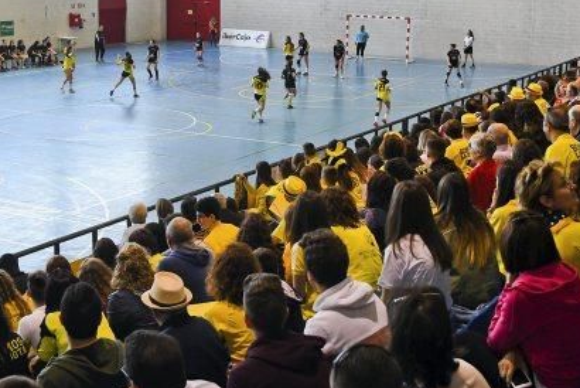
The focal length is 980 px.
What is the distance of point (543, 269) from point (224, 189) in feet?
49.8

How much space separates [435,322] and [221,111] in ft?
85.3

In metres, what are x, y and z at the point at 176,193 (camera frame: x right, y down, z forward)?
(-2.27, -0.01, 19.51)

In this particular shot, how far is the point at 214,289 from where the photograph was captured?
625cm

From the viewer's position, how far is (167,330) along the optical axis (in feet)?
17.6

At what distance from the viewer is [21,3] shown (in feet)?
142

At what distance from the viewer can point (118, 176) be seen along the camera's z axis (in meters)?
21.0

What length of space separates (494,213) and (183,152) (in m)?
16.5

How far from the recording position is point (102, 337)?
5.61 m

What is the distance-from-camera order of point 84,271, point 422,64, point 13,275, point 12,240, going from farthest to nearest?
point 422,64 > point 12,240 > point 13,275 > point 84,271

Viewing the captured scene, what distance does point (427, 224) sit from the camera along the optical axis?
665cm

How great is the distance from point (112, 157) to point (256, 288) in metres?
18.5

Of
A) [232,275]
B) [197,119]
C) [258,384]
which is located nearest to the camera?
[258,384]

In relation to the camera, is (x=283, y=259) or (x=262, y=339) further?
(x=283, y=259)

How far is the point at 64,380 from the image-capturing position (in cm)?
483

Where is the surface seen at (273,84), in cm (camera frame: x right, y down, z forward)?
(-60, -399, 3572)

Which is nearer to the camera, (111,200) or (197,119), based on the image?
(111,200)

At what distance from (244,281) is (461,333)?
147cm

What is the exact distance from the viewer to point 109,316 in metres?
6.42

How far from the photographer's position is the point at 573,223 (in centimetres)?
579

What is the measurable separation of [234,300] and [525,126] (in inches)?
273

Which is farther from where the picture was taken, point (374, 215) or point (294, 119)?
point (294, 119)

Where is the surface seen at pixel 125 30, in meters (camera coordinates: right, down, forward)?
(-8.50, -8.42, 50.22)
